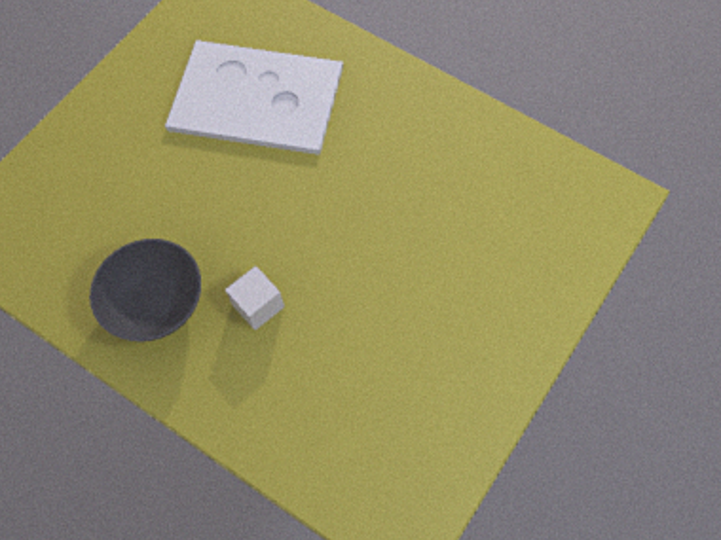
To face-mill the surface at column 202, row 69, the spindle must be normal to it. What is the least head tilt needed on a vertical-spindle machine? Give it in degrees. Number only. 0
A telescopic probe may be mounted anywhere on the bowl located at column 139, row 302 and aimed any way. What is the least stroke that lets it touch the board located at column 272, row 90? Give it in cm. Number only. 18
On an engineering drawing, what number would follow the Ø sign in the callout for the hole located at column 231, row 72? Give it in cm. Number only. 4
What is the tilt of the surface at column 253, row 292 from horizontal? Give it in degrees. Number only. 0
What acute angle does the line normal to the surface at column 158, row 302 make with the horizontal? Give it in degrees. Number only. 90
